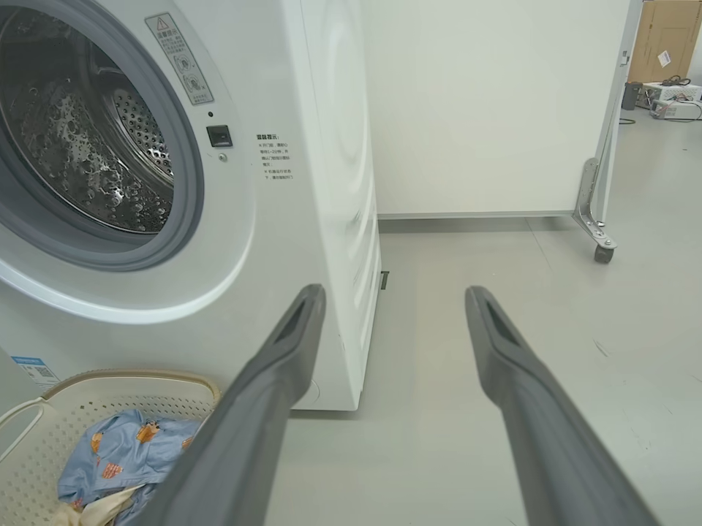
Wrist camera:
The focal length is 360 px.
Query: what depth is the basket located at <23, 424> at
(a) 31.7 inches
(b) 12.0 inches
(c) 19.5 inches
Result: c
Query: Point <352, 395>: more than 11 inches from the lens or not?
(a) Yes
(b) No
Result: a
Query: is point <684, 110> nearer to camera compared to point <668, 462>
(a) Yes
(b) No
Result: b
